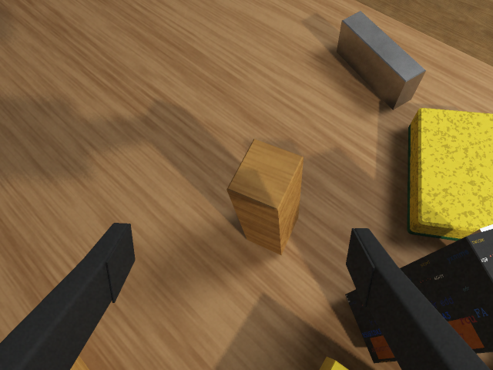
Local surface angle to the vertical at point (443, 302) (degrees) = 19
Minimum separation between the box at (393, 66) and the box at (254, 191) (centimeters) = 14.6
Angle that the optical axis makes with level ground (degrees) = 65
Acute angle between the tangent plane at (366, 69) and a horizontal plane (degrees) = 90
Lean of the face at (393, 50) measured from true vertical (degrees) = 90
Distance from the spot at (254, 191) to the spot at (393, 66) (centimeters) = 20.3
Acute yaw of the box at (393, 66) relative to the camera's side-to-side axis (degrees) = 60
